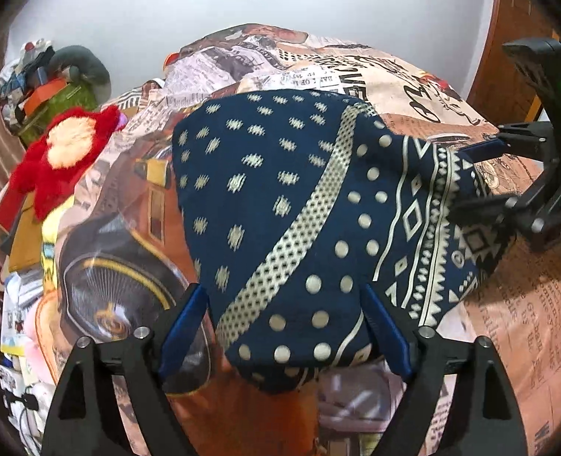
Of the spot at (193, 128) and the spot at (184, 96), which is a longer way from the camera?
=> spot at (184, 96)
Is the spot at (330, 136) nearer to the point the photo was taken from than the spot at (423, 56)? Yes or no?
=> yes
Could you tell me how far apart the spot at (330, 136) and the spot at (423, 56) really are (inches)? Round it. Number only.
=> 79
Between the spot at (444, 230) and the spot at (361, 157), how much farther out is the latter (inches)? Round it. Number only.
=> 1
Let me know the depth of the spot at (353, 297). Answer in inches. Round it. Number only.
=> 4
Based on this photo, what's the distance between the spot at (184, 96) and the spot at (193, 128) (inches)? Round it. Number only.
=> 10
